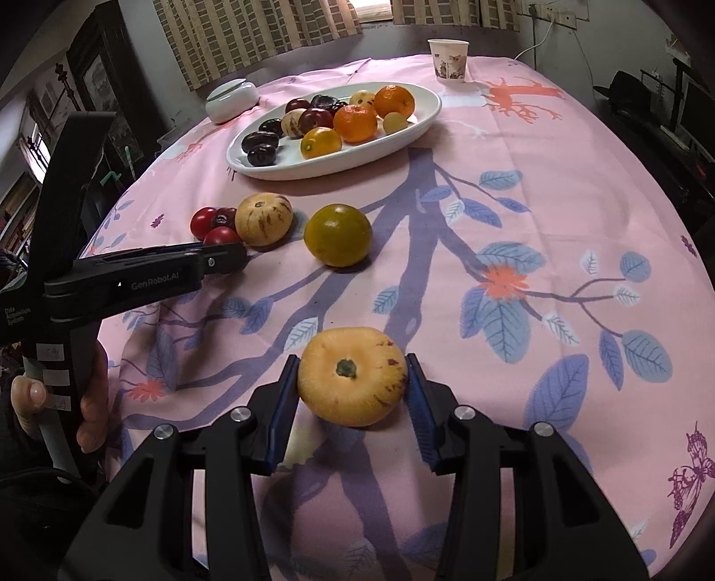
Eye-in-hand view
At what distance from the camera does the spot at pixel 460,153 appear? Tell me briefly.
Along the camera's viewing axis, the spot at pixel 460,153 is 217 millimetres out.
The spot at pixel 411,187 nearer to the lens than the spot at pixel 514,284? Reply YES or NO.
NO
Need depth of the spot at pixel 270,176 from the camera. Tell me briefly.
Looking through the camera, the spot at pixel 270,176 is about 224 millimetres away.
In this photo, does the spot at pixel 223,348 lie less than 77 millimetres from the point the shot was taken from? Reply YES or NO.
NO
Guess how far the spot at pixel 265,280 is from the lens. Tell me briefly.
Along the camera's viewing axis, the spot at pixel 265,280 is 183 millimetres out.
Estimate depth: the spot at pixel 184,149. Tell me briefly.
Seen from the camera, the spot at pixel 184,149 lies at a depth of 485 millimetres.
